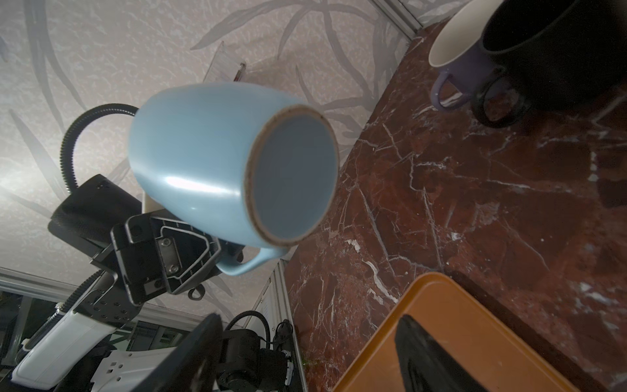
(1) If the gripper stays where it is, which is farther from its fingertips, the light blue mug seen at [233, 158] or the orange tray seen at [497, 358]?
Solution: The orange tray.
(2) in the frame, does the light blue mug seen at [233, 158] sit left or right of the purple mug seen at [464, 66]?
Solution: Left.
(3) Look at the light blue mug seen at [233, 158]. Is the purple mug seen at [464, 66] farther from the camera than that, or closer?
Solution: Farther.
(4) If the robot picked up the light blue mug seen at [233, 158], which way would it have to carry it in the image to reach the purple mug seen at [464, 66], down or up?
Solution: Up.
